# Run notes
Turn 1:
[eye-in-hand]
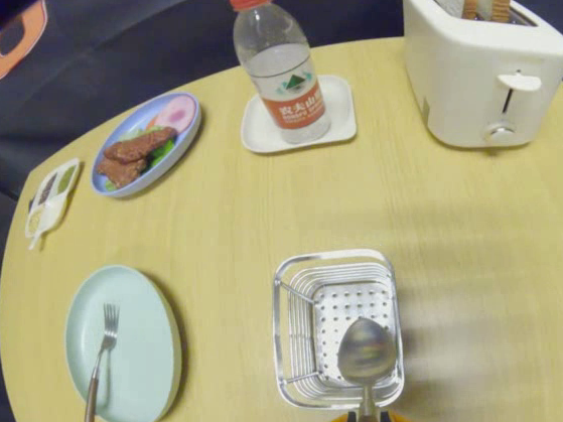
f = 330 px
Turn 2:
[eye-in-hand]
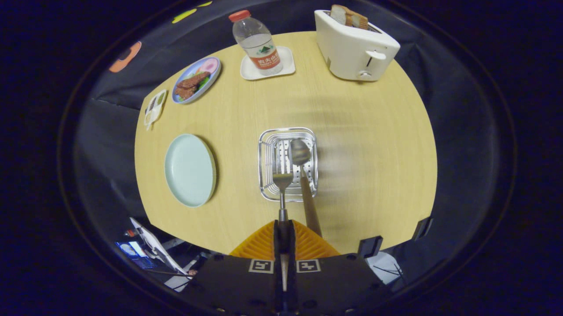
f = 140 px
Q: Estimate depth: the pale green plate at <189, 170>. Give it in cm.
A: About 31.4 centimeters
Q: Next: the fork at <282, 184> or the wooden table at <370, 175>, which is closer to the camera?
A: The fork
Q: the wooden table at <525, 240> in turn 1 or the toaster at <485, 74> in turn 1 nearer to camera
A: The toaster
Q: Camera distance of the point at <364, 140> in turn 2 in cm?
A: About 25.2 centimeters
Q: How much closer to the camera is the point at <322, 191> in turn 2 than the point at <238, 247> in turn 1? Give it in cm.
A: 7.2 centimeters
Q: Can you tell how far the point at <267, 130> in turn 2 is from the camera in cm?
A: About 28.5 centimeters
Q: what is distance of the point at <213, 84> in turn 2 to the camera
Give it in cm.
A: About 31.5 centimeters
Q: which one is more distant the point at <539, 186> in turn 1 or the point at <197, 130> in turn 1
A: The point at <197, 130> in turn 1
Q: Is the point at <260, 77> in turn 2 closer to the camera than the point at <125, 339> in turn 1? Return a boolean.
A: True
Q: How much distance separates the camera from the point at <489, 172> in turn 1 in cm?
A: About 29.3 centimeters
